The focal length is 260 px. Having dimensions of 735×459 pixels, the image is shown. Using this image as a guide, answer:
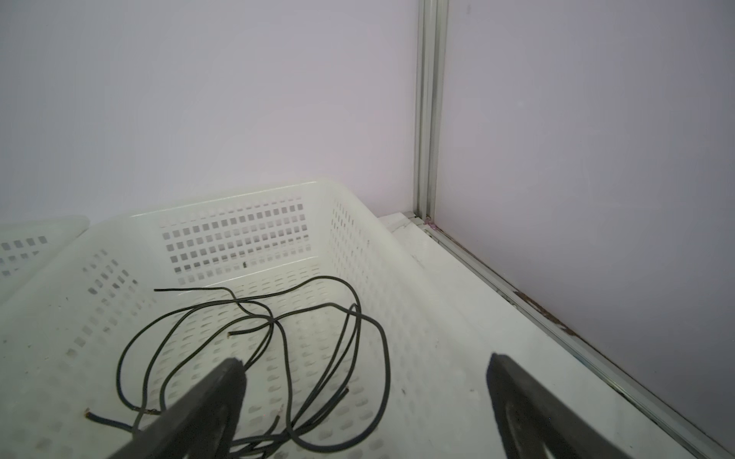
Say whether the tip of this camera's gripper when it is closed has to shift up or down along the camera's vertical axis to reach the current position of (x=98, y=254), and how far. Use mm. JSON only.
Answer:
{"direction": "up", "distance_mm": 22}

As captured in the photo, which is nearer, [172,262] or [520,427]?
[520,427]

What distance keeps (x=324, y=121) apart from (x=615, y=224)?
36.3cm

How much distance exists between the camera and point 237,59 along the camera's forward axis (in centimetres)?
32.3

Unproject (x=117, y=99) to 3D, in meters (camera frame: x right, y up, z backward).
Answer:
(-0.281, 0.131, -0.295)

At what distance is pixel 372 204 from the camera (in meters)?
0.485

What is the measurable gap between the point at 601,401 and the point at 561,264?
14.1 cm

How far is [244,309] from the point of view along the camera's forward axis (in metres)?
0.278

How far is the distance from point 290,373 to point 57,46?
1.261 ft

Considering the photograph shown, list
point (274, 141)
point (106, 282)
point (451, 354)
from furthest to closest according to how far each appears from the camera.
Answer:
point (274, 141) → point (106, 282) → point (451, 354)

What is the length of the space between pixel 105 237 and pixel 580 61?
485 mm

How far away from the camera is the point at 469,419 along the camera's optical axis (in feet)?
0.392

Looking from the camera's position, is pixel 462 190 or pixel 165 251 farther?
pixel 462 190

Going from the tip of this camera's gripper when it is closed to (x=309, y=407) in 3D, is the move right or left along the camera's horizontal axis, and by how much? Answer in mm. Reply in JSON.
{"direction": "left", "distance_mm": 39}

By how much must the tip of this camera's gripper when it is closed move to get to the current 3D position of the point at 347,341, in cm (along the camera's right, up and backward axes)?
(-1.4, -5.2, -14.2)

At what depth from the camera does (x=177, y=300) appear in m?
0.298

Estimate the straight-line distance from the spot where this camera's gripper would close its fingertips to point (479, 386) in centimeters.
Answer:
6.0

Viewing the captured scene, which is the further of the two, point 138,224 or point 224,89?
point 224,89

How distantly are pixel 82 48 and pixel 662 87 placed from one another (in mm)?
534

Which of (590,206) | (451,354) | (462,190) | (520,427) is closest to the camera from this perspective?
(520,427)

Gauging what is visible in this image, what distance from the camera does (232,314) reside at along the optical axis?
278 millimetres

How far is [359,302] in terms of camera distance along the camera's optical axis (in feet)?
0.802

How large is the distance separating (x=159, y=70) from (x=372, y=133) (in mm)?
286

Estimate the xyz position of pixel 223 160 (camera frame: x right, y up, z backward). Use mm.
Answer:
(-194, 80, -360)

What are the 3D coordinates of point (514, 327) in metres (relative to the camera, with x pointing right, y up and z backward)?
(0.152, -0.100, -0.261)

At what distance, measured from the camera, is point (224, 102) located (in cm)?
33.5

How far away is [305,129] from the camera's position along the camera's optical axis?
38.7 centimetres
